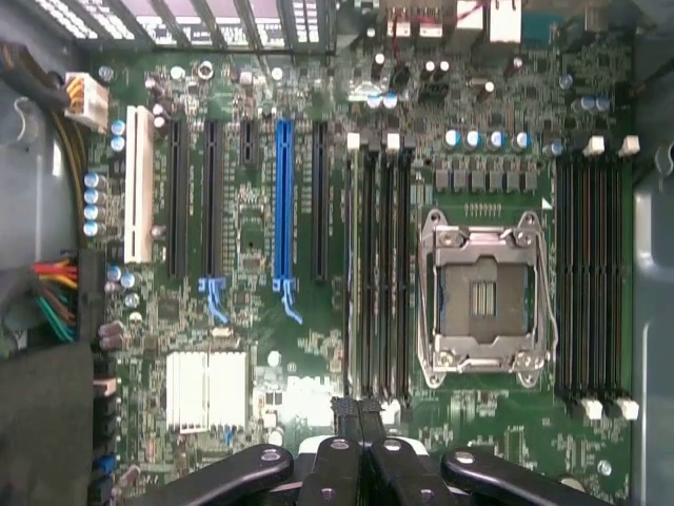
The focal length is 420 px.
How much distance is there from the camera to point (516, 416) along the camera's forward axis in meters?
0.244

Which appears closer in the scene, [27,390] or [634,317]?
[27,390]

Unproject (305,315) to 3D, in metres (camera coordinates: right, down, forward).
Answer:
(-0.018, 0.034, 0.243)

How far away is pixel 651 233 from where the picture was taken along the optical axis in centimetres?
24.0

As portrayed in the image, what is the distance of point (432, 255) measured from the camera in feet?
0.794

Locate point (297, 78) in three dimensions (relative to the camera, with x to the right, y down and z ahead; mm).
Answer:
(-23, -106, 245)

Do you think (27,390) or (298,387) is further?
(298,387)

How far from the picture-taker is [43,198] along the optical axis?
0.710ft

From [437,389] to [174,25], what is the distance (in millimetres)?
249

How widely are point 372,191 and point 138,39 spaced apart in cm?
15.7

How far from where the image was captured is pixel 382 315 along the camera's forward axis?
24.2cm

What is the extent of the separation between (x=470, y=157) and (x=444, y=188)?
0.025 m

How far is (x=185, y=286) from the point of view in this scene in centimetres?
24.2

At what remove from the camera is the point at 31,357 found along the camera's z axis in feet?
0.569

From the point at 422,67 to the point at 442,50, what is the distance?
1.5cm

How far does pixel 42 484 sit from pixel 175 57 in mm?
229

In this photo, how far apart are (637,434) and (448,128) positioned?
21.3 centimetres

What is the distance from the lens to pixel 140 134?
0.228 metres

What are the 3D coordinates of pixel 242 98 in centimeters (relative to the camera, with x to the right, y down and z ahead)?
(-5.5, -9.4, 24.4)

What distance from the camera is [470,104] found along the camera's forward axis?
0.807 feet
